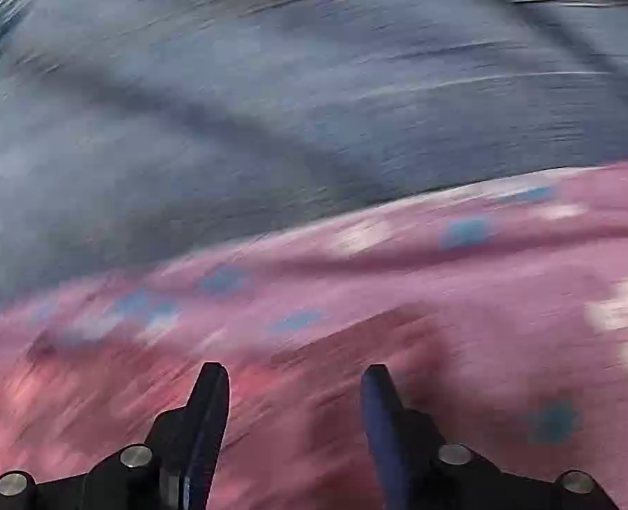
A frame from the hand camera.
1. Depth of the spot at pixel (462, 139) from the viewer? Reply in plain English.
The spot at pixel (462, 139) lies at roughly 24.4 centimetres from the camera.
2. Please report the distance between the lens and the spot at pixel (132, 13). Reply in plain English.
The spot at pixel (132, 13) lies at roughly 23.6 centimetres from the camera.
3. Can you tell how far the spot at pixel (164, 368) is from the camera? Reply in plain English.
The distance between the camera and the spot at pixel (164, 368) comes out to 23.5 centimetres.
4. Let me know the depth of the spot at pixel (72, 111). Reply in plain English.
The spot at pixel (72, 111) has a depth from the camera of 26.7 centimetres.
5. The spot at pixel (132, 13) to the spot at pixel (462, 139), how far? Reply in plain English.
The real-world distance between the spot at pixel (132, 13) and the spot at pixel (462, 139) is approximately 23.0 centimetres.
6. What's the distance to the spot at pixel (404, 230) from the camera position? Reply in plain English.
The spot at pixel (404, 230) lies at roughly 22.0 centimetres from the camera.
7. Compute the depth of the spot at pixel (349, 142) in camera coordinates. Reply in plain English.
The picture puts the spot at pixel (349, 142) at a depth of 25.2 centimetres.
